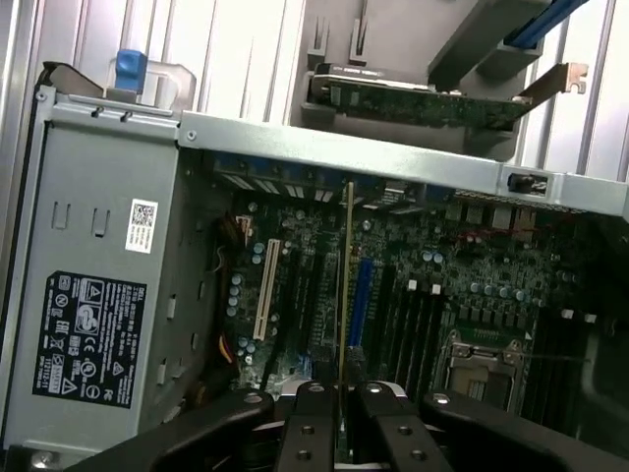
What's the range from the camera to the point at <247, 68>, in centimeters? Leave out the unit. 35.1
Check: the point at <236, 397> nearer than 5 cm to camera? No.
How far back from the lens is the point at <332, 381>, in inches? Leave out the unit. 4.6
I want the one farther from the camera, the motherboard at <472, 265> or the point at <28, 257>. motherboard at <472, 265>
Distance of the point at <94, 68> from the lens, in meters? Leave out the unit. 0.348
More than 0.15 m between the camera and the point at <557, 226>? Yes.
